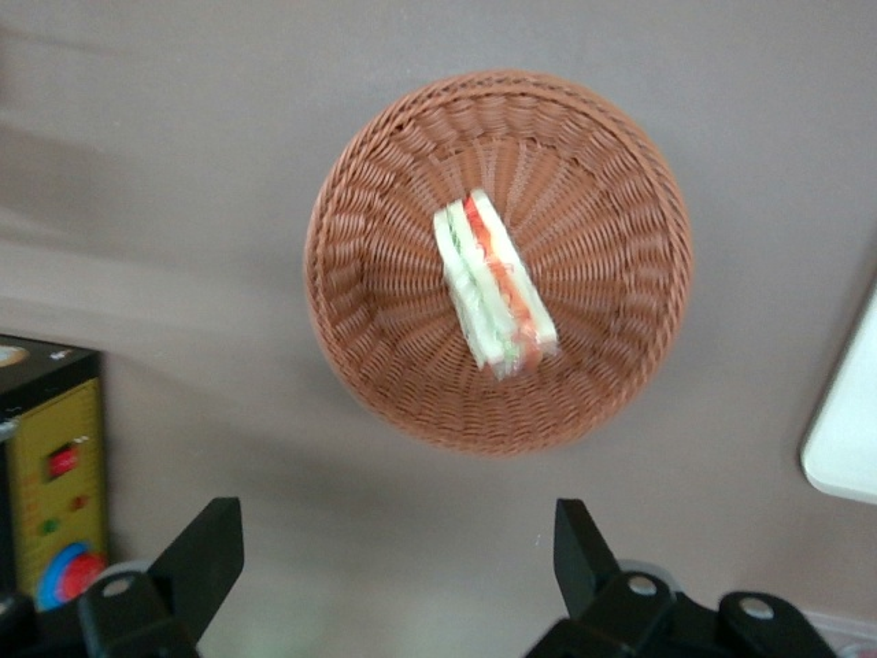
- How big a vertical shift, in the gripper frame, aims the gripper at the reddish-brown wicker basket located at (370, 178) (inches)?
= 5.2 up
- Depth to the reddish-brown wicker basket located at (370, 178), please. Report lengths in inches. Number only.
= 16.4
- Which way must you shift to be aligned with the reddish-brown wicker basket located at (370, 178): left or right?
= left
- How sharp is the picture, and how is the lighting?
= The picture is a little soft, with fairly even light and some soft shadows on the grey surface.
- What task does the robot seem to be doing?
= Picking up or placing a wrapped sandwich
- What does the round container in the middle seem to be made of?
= It seems to be made of woven wicker or a similar woven material.
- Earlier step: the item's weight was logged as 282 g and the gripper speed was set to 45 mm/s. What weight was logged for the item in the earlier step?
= 282 g
